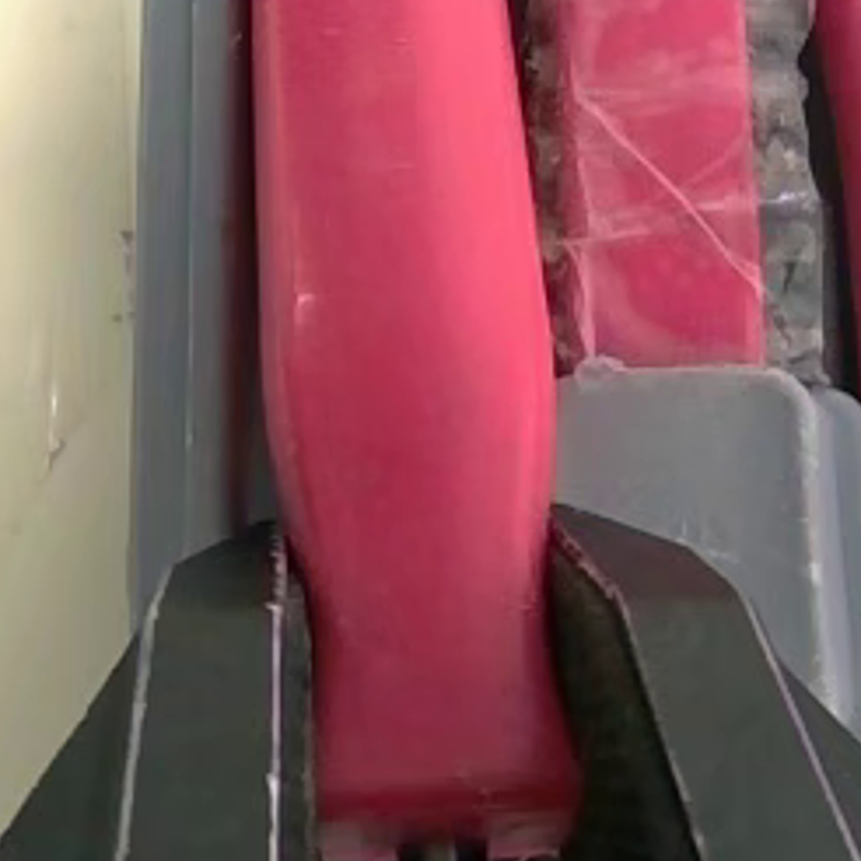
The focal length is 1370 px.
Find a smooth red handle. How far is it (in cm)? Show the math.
Pixel: (404, 320)
Edge pixels: (260, 331), (543, 314)
Apparent size = √((543 − 260)² + (331 − 314)²) = 284 px
Physical size ≈ 2.0 cm
Distance from the camera = focal length × physical size ÷ apparent size = 1370 × 2.0 ÷ 284 = 9.6 cm
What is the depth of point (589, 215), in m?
0.108
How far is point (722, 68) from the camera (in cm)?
11.0
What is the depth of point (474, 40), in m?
0.102
